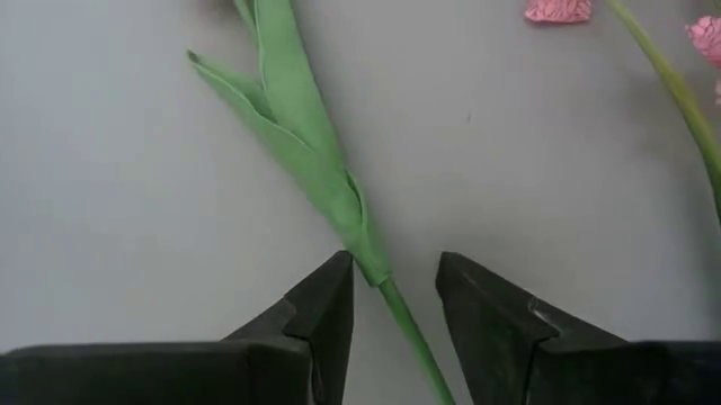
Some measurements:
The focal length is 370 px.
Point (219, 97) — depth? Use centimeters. Approximately 12.4 cm
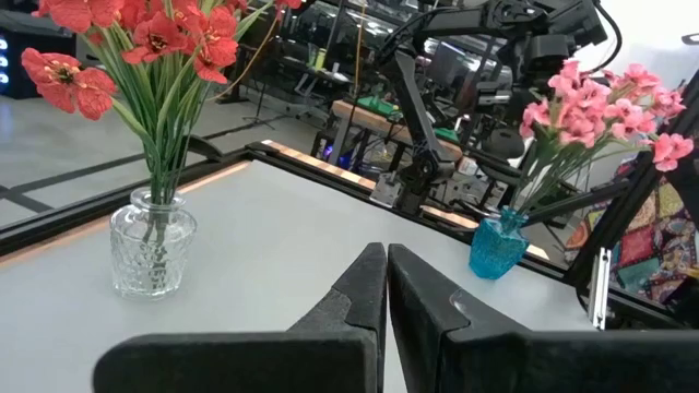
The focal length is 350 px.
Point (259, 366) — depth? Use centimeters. Approximately 3.6 cm
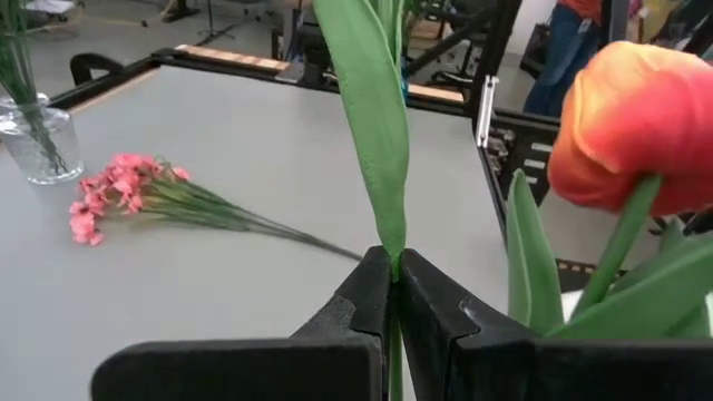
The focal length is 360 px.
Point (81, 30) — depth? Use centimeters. Approximately 342.5 cm
